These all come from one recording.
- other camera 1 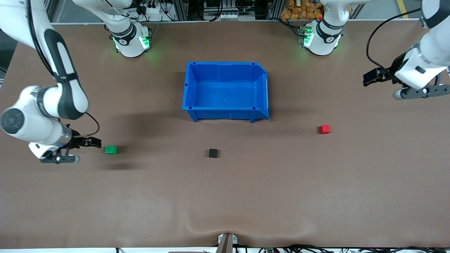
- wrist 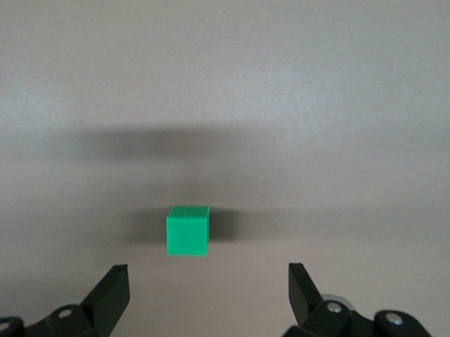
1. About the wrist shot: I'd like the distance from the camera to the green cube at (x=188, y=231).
0.230 metres
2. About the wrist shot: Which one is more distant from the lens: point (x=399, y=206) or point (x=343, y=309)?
point (x=399, y=206)
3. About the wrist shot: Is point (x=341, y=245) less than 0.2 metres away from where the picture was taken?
no
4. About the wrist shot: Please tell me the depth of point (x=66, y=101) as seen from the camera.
0.249 metres
